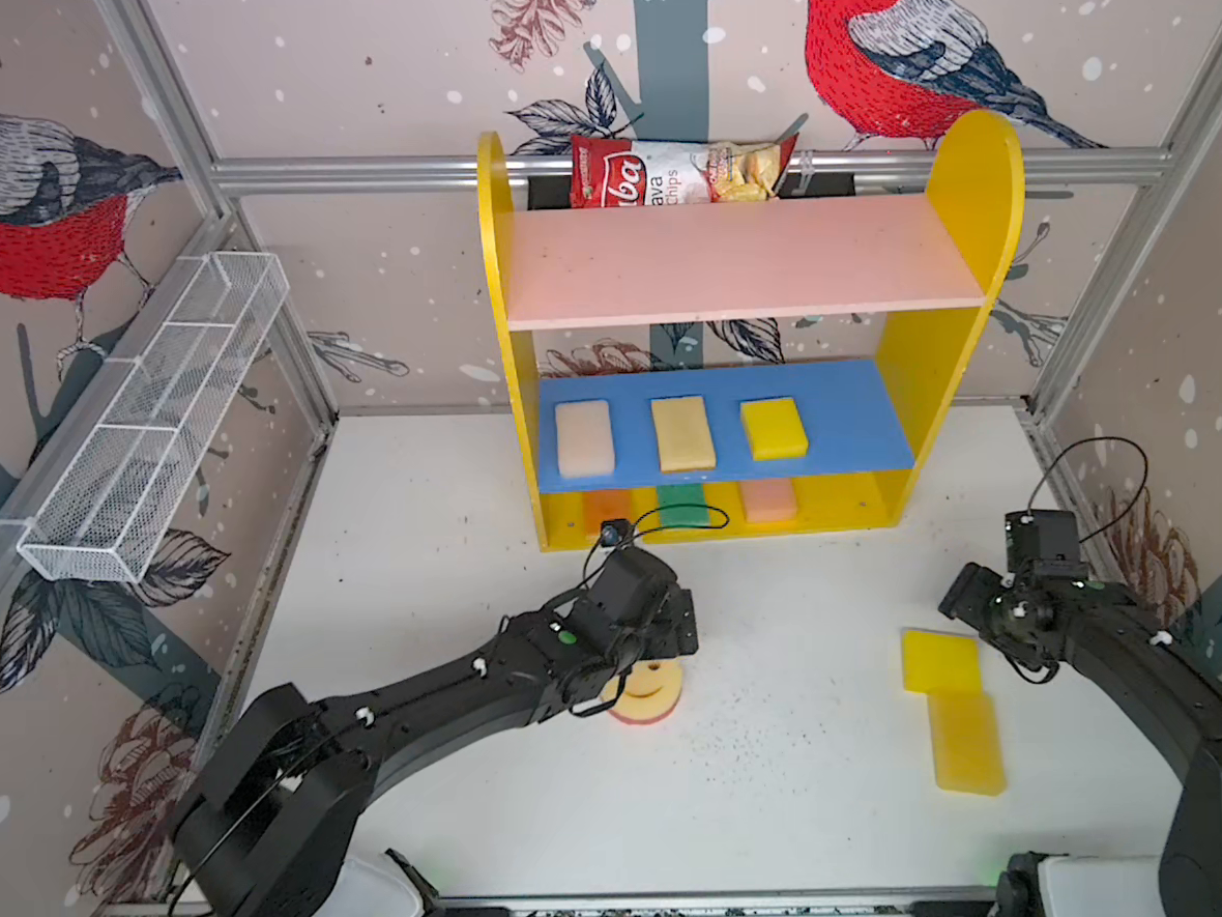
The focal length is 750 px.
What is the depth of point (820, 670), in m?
0.940
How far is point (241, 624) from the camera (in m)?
1.041
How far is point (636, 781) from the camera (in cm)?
85.7
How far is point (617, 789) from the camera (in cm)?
84.9
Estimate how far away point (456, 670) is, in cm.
54.9
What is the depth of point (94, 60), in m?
0.786
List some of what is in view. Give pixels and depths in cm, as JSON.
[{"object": "small yellow square sponge", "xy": [775, 427], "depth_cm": 99.7}, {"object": "salmon orange sponge", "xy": [766, 500], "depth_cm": 106.7}, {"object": "pale yellow sponge", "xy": [686, 440], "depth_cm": 98.0}, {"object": "white wire mesh basket", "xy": [119, 498], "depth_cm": 72.5}, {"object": "red cassava chips bag", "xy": [605, 171], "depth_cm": 87.9}]
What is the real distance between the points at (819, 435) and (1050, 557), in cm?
34.2
